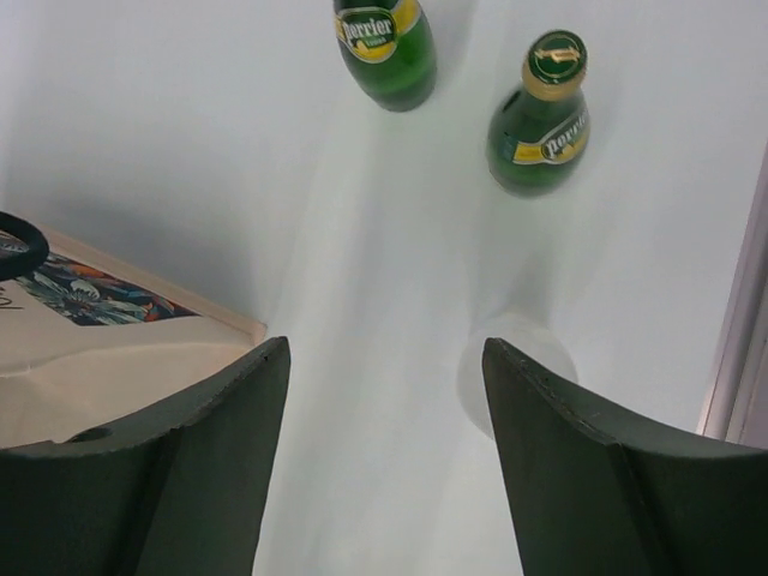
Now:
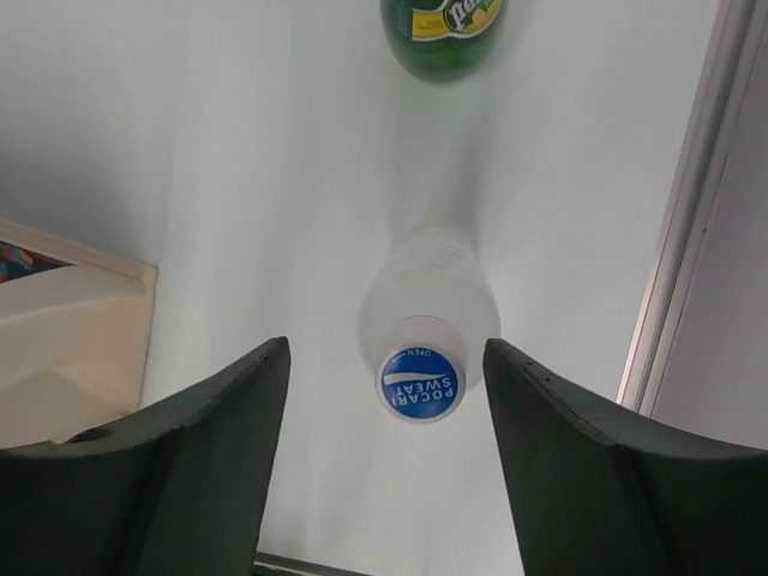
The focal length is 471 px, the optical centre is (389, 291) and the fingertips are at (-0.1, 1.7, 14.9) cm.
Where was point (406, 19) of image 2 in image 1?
[510, 148]
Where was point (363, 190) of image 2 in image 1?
[451, 276]
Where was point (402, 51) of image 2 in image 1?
[501, 169]
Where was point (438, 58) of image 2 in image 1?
[528, 177]
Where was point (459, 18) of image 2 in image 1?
[552, 150]
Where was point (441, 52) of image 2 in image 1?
[532, 173]
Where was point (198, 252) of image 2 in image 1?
[304, 316]
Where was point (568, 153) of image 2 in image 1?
[633, 259]
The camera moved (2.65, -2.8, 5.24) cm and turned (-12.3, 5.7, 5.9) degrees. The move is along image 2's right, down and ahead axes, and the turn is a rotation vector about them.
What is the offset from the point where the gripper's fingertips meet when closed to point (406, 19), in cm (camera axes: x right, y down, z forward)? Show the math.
In image 1: (510, 148)
Lens distortion: small
With the camera's turn undone = (510, 148) rotated by (12.3, -5.7, -5.9) degrees = (448, 22)
Parallax in x = 448 - 406 = 42 px
Pixels from centre = 448 - 389 = 59 px
Depth = (focal length * move right - pixels from centre * move ahead) / parallax = (471 * 2.65 - 59 * 5.24) / 42 = (1248.15 - 309.16) / 42 = 938.99 / 42 = 22.4 cm
Right of the camera ~ 0.8 cm
Down from the camera ~ -13.1 cm
Offset = (right, down, depth) - fingertips = (0.8, -13.1, 22.4) - (-0.1, 1.7, 14.9) = (0.9, -14.8, 7.5) cm
If I closed now, would that point be between the fingertips? no
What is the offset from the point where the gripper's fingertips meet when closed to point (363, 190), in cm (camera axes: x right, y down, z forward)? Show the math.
In image 1: (451, 276)
Lens distortion: small
With the camera's turn undone = (451, 276) rotated by (12.3, -5.7, -5.9) degrees = (398, 169)
Parallax in x = 398 - 363 = 35 px
Pixels from centre = 398 - 389 = 9 px
Depth = (focal length * move right - pixels from centre * move ahead) / parallax = (471 * 2.65 - 9 * 5.24) / 35 = (1248.15 - 47.16) / 35 = 1200.99 / 35 = 34.3 cm
Right of the camera = (x - centre x) * depth / focal length = (363 - 389) * 34.3 / 471 = -1.9 cm
Down from the camera = (y - centre y) * depth / focal length = (190 - 291) * 34.3 / 471 = -7.4 cm
Offset = (right, down, depth) - fingertips = (-1.9, -7.4, 34.3) - (-0.1, 1.7, 14.9) = (-1.8, -9.1, 19.4) cm
If I closed now, would that point be between the fingertips? no
